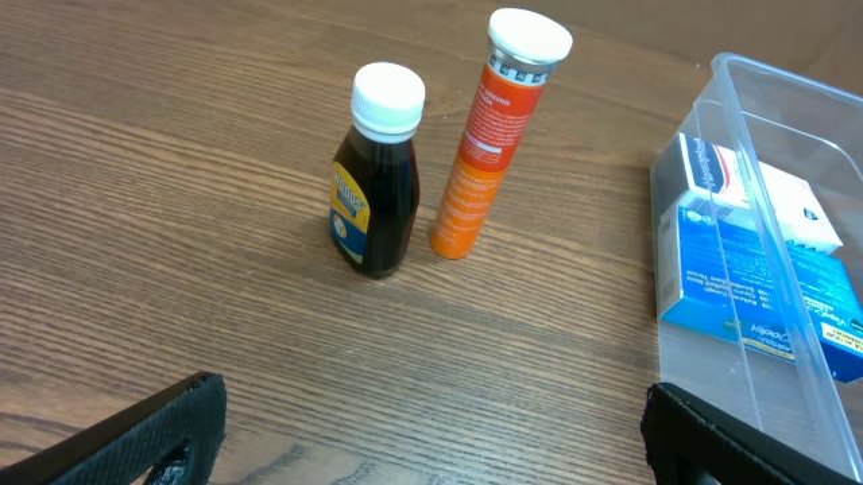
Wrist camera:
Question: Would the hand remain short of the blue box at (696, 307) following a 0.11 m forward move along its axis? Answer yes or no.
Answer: Yes

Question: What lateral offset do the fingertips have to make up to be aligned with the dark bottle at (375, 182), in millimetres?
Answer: 26 to the left

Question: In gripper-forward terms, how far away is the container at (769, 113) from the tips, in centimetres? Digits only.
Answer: 26.4

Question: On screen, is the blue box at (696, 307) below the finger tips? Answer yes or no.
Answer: No

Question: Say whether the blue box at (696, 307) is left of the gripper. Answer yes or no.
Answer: No

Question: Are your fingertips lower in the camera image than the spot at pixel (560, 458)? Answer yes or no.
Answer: No

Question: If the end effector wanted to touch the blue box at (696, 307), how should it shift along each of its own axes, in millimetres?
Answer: 153 to the right, 72 down, 139 forward

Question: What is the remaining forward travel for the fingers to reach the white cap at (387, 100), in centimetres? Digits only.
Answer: 10.9

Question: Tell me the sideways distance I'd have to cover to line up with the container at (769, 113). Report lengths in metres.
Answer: 0.252 to the right

